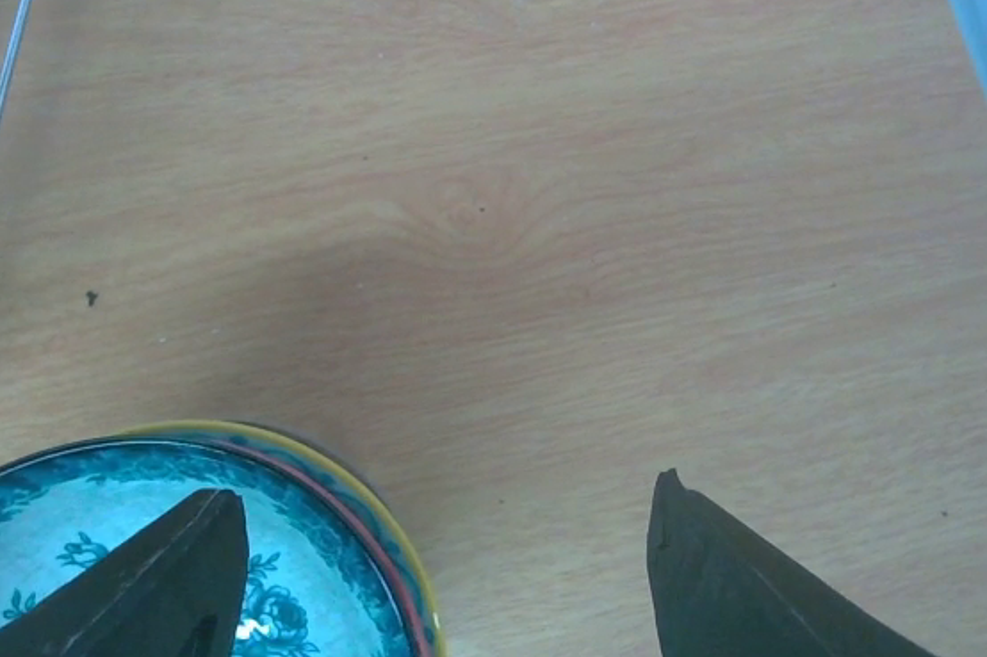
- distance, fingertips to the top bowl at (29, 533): 102 millimetres
